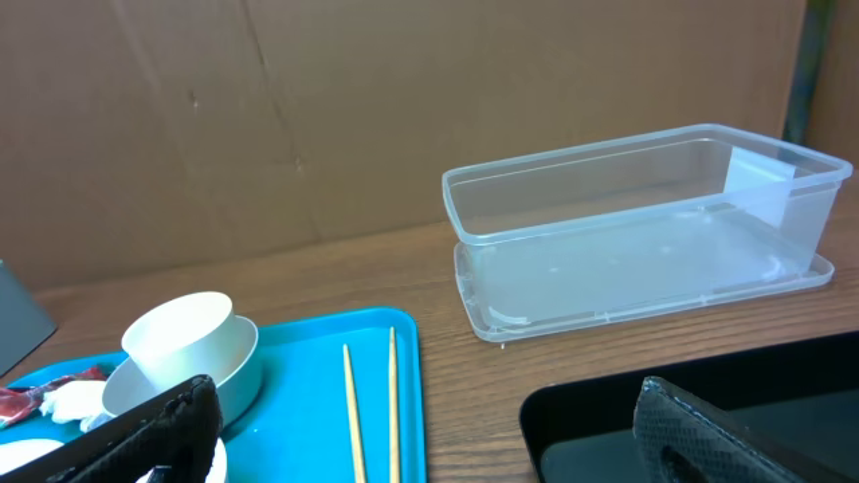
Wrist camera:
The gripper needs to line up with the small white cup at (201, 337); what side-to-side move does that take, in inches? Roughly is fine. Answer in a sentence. The horizontal offset in the image from the tool tip to the small white cup at (201, 337) is 6 inches to the left.
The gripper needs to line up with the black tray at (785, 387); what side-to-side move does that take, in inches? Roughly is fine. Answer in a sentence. The horizontal offset in the image from the tool tip to the black tray at (785, 387) is 9 inches to the right.
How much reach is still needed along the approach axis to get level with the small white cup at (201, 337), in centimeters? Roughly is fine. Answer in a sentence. The gripper's remaining advance to be level with the small white cup at (201, 337) is 18 centimeters.
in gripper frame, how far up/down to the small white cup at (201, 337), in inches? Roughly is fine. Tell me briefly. Go 5 inches down.
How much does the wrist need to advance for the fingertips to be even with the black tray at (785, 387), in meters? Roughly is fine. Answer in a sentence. Looking down the gripper's axis, the fingertips are behind the black tray at (785, 387) by 0.14 meters.
